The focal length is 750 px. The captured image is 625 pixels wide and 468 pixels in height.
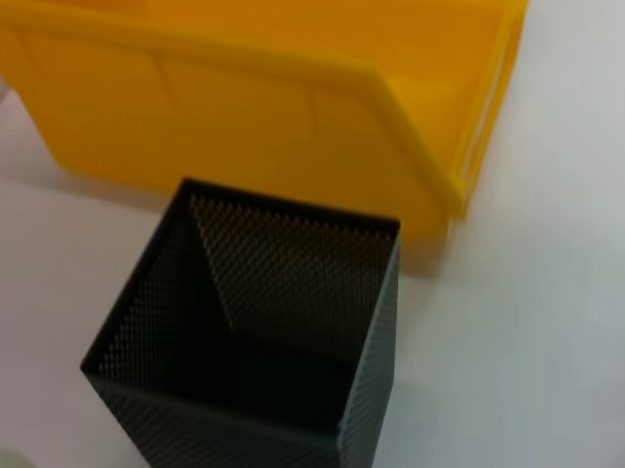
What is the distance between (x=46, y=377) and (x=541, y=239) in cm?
22.5

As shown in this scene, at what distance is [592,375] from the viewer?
0.298 metres

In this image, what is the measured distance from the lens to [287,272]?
260 mm

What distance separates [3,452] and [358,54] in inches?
10.14

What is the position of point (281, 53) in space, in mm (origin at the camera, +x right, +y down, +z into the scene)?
(-10, -61, 258)

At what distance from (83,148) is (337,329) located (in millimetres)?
159

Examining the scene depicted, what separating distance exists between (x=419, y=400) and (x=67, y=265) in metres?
0.175

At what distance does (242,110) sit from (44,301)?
0.132 m

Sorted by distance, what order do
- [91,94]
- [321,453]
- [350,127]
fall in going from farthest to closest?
[91,94] → [350,127] → [321,453]

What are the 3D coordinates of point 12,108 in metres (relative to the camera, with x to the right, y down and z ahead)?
(-0.164, -0.068, 0.422)

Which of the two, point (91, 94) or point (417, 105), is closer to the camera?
point (91, 94)

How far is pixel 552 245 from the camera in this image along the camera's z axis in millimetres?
337

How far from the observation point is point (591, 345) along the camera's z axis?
305 mm

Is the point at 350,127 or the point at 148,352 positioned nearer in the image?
the point at 148,352

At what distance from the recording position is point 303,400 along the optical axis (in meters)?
0.298

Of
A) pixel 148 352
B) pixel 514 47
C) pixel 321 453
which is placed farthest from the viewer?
pixel 514 47

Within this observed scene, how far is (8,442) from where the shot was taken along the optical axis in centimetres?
30.3

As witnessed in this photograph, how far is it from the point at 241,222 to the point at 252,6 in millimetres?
201

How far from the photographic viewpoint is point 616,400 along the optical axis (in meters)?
0.290

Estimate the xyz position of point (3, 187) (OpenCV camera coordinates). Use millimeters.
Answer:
(-156, -23, 388)

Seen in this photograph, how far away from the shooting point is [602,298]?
12.52 inches

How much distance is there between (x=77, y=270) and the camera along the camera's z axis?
0.352 meters
